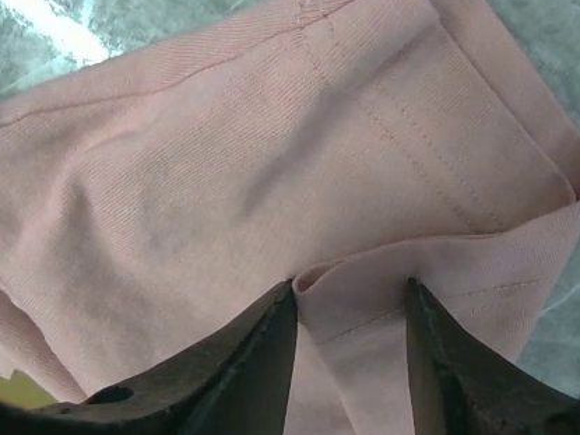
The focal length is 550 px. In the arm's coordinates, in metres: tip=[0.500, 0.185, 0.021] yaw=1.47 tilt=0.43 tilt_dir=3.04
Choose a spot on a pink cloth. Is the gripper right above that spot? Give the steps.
Pink cloth: pixel (352, 137)
Going straight down, the gripper lands at: (349, 295)
Error right in the image ~ 0.002 m
Error up in the image ~ 0.044 m
Image right, in the arm's axes = (cos(yaw), sin(yaw)) = (cos(1.47), sin(1.47)) = (0.101, 0.995)
Image up, in the arm's axes = (-sin(yaw), cos(yaw)) = (-0.995, 0.101)
Move = error right * image right + error up * image up = 0.002 * (0.101, 0.995) + 0.044 * (-0.995, 0.101) = (-0.044, 0.006) m
Goal = tip + move = (0.500, 0.185) + (-0.044, 0.006) = (0.456, 0.191) m
Length of the move = sqrt((-0.044)**2 + 0.006**2) = 0.044 m
Lined up (within 0.02 m)? 0.044 >= 0.02, so no
